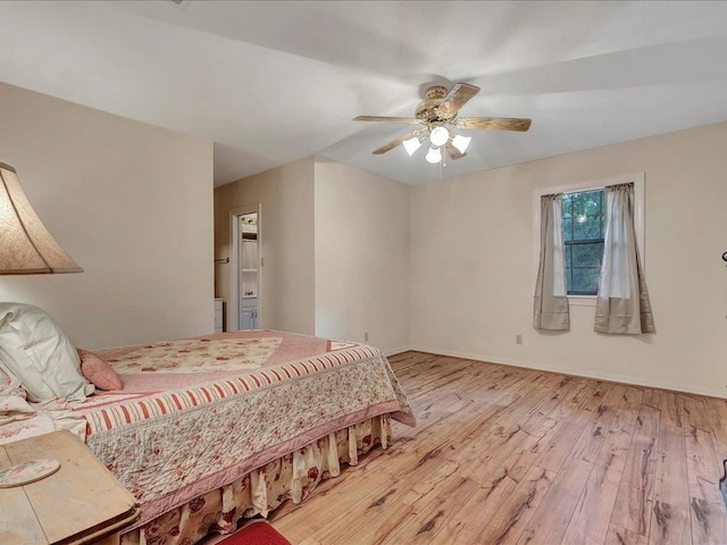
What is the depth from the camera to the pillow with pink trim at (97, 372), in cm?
143.5
